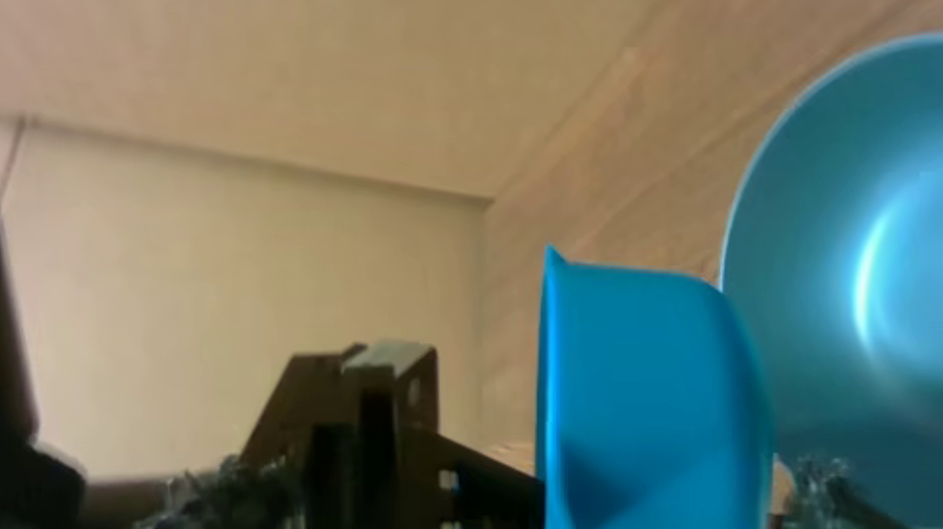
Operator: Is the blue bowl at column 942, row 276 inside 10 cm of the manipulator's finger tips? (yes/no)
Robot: No
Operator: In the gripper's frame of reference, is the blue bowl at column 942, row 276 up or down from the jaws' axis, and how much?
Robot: 4.1 cm down
